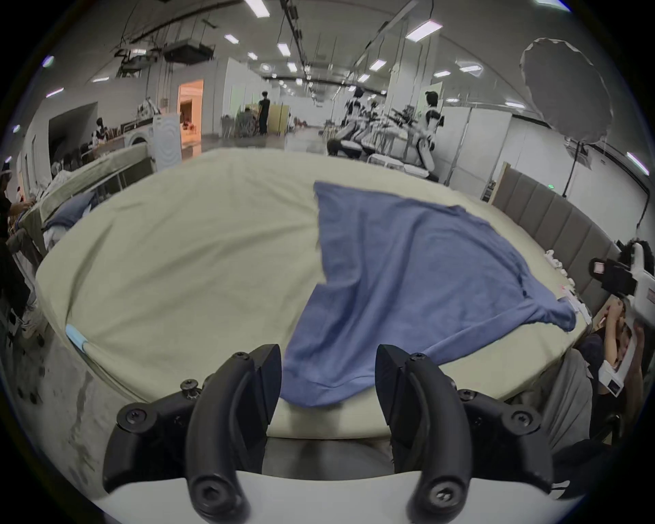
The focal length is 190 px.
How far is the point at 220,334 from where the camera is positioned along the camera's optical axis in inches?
5.80

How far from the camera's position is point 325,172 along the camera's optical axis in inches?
23.87

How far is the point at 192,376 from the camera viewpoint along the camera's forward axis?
4.45 inches

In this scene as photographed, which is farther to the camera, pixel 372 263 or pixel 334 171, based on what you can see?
pixel 334 171

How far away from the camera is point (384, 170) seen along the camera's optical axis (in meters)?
0.90

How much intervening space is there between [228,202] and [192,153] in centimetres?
484.8

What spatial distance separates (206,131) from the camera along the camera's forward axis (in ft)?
16.02

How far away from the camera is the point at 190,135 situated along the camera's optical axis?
479.2 cm

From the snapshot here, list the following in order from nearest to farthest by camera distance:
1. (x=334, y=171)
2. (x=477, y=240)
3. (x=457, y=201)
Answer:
(x=477, y=240) → (x=334, y=171) → (x=457, y=201)

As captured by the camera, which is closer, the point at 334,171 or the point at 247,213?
the point at 247,213

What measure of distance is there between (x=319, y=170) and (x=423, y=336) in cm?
60.4

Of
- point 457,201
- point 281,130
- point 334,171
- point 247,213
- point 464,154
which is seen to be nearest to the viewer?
point 247,213

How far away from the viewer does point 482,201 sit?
1044mm

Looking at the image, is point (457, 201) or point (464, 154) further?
point (464, 154)

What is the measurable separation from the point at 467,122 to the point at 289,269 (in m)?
4.08

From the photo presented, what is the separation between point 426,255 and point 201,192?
48.9 cm

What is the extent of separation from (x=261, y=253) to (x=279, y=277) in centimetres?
4.9

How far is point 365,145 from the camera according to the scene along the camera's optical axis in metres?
4.24

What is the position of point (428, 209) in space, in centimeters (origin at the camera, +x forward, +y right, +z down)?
(49.6, 29.2, -15.4)

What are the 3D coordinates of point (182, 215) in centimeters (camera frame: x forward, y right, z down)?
(28.1, -26.5, -8.7)

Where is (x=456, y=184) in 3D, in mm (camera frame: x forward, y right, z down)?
(2795, 2316, -1418)

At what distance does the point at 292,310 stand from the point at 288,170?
1.722ft

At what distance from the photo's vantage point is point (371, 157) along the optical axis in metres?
1.55
